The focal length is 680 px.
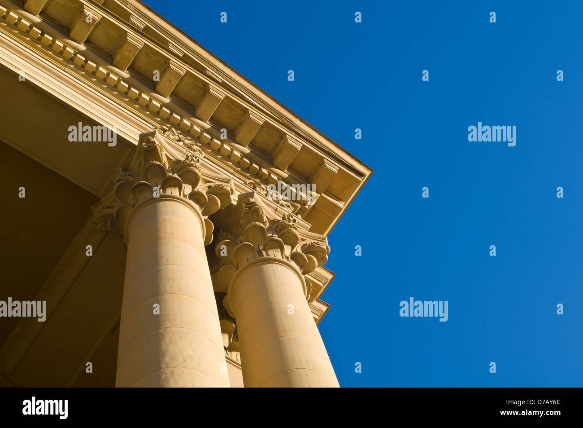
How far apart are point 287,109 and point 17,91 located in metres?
12.4

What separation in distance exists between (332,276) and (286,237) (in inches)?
249

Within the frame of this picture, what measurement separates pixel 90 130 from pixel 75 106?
3.51 ft

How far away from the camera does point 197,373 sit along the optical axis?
16.4m

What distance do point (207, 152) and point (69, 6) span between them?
8.25m

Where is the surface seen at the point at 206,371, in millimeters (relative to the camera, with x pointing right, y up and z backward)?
(-2092, -3885, -16797)

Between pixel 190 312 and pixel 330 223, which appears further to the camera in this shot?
pixel 330 223

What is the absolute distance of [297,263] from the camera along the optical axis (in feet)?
89.6

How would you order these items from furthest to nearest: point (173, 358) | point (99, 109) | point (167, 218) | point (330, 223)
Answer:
point (330, 223) > point (99, 109) > point (167, 218) > point (173, 358)

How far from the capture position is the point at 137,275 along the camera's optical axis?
67.1 ft

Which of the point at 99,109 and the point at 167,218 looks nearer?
the point at 167,218

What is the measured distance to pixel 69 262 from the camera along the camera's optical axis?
2858 centimetres

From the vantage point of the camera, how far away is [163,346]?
17078mm

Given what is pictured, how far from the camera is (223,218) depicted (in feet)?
92.3

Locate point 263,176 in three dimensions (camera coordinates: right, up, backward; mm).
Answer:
(-1295, 1719, -31344)

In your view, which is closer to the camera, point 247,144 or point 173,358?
point 173,358

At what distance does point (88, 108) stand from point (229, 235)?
7.50 metres

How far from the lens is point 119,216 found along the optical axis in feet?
82.6

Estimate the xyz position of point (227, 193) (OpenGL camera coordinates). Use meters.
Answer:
(-2.57, 0.83, -27.33)

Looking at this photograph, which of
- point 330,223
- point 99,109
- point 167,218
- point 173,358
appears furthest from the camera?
point 330,223

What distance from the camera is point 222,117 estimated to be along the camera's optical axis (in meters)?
31.3

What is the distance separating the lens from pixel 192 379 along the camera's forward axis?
1612 centimetres

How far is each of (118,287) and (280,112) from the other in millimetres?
11124
